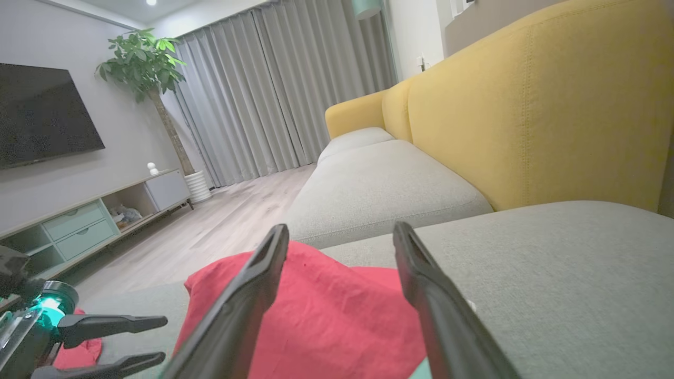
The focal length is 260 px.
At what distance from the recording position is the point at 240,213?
88.44 inches

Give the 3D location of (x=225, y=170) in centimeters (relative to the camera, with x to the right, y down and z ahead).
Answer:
(-167.4, -60.1, 386.4)

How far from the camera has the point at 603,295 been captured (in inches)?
8.95

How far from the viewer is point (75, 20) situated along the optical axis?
2305 millimetres

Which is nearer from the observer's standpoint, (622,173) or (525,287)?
(525,287)

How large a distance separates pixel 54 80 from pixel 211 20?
1.89 metres

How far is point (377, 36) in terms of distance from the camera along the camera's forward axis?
10.410ft

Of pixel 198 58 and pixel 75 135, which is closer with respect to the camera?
pixel 75 135

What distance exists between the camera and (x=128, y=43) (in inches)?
99.16

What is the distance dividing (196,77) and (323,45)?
5.754 ft

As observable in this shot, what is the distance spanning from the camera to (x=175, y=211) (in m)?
3.10

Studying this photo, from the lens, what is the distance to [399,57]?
283.3 cm

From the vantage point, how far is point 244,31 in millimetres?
3227

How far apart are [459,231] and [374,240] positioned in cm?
13.4

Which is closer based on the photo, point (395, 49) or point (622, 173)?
point (622, 173)

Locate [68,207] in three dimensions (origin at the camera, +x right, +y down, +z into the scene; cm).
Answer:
(-184.1, -2.0, 170.8)

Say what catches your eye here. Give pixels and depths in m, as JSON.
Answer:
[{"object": "yellow backrest", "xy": [526, 105], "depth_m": 0.474}, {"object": "garment", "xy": [326, 316], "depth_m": 0.193}]

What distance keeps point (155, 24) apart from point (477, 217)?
442.5 cm
